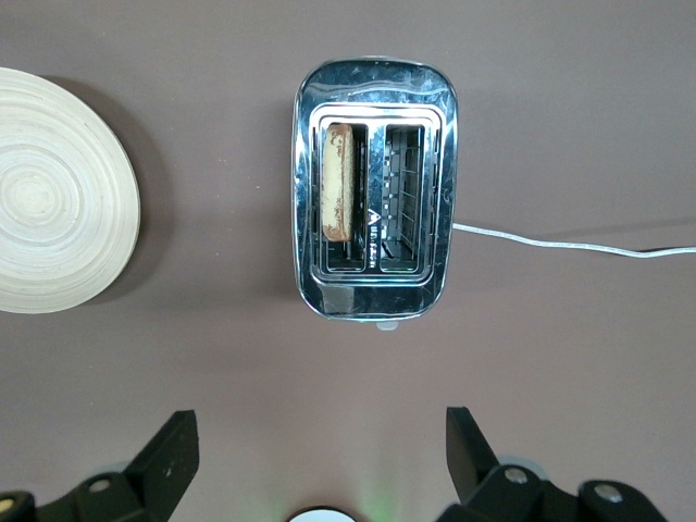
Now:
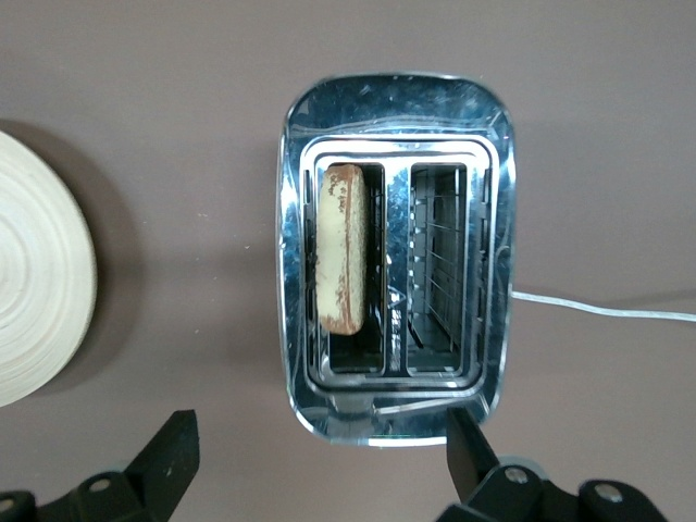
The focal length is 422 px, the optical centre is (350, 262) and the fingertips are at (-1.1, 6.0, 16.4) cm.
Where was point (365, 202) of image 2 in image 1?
[353, 151]
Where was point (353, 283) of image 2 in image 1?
[346, 205]
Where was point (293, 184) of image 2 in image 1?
[304, 136]
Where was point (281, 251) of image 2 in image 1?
[295, 184]
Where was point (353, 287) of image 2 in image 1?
[345, 208]
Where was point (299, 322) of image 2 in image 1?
[307, 234]
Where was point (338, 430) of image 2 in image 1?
[333, 310]
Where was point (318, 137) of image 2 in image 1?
[322, 103]
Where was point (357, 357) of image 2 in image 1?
[346, 262]
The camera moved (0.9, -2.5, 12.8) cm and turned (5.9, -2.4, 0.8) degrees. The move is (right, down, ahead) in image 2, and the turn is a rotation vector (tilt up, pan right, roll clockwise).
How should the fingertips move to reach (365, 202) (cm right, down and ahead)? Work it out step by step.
Same point in image 1: (353, 151)
Lens distortion: small
Corrected for the turn = (353, 151) rotated by (-5.9, 2.4, -0.8) degrees = (369, 196)
Shift in y = 196 - 202 = -6 px, too small to triangulate
Depth ≈ 28.2 cm
Right of the camera = (x - centre x) · depth / focal length = (365 - 350) · 28.2 / 422 = 1.0 cm
Down from the camera = (y - centre y) · depth / focal length = (202 - 262) · 28.2 / 422 = -4.0 cm
Offset = (right, down, depth) - fingertips = (1.0, -4.0, 28.2) - (-1.1, 6.0, 16.4) = (2.1, -10.0, 11.8) cm
Between the fingers? no
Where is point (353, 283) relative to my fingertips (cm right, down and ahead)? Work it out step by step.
Same point in image 1: (346, 205)
Lens distortion: small
Corrected for the turn = (346, 205) rotated by (-5.9, 2.4, -0.8) degrees = (363, 249)
Shift in y = 249 - 283 = -34 px
Pixels from centre = 249 - 262 = -13 px
Depth = (focal length · move down - pixels from centre · move ahead) / shift = (422 · (-2.5) - (-13) · 12.8) / (-34) = (-1055 - (-166.4)) / (-34) = -888.6 / (-34) = 26.1 cm
Right of the camera = (x - centre x) · depth / focal length = (353 - 350) · 26.1 / 422 = 0.2 cm
Down from the camera = (y - centre y) · depth / focal length = (283 - 262) · 26.1 / 422 = 1.3 cm
Offset = (right, down, depth) - fingertips = (0.2, 1.3, 26.1) - (-1.1, 6.0, 16.4) = (1.3, -4.7, 9.7) cm
Between the fingers? no
